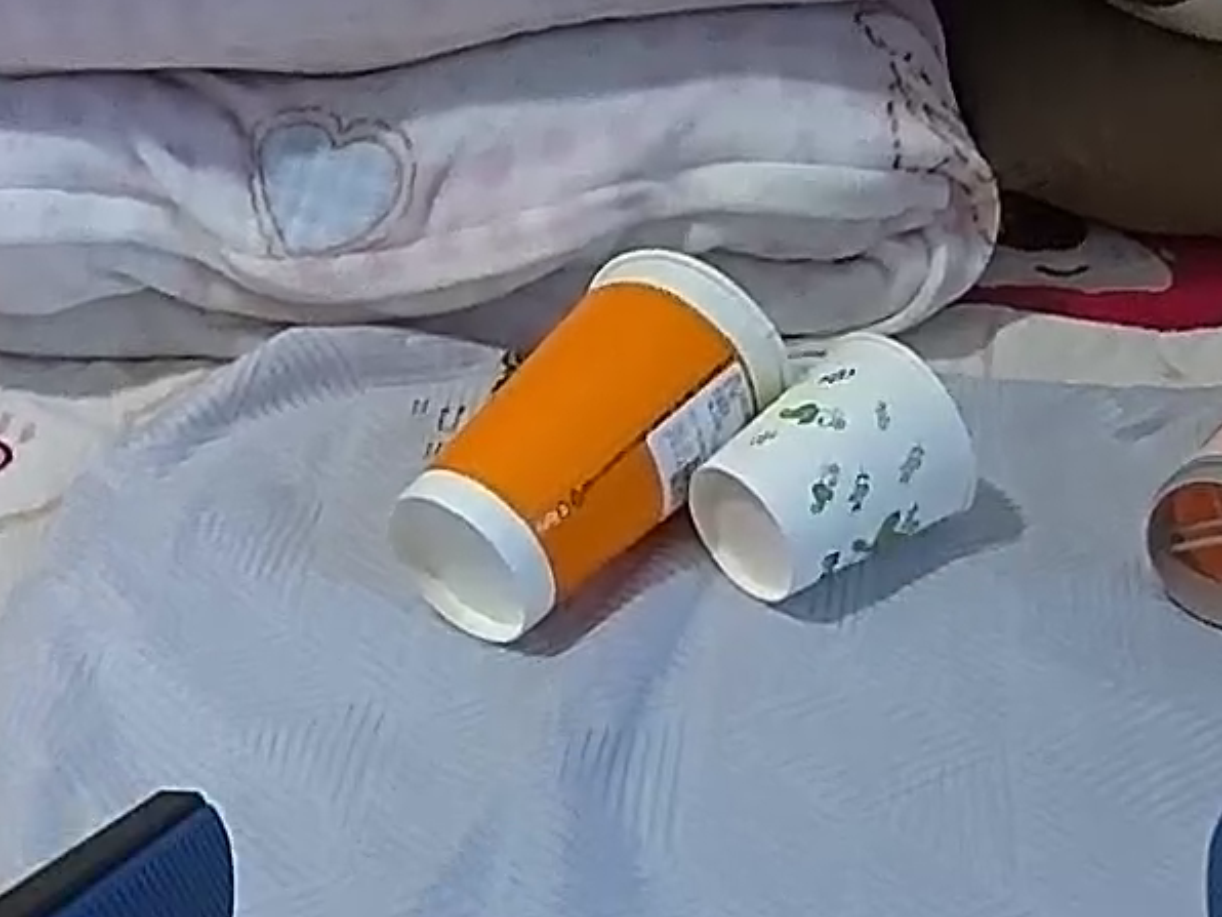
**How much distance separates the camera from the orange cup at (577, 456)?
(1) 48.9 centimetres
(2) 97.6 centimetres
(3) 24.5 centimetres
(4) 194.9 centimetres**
(1)

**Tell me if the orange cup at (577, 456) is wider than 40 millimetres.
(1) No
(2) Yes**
(2)

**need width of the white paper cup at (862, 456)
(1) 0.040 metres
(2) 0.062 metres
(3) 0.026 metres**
(2)

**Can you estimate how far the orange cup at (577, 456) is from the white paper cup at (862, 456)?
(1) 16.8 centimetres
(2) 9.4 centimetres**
(2)

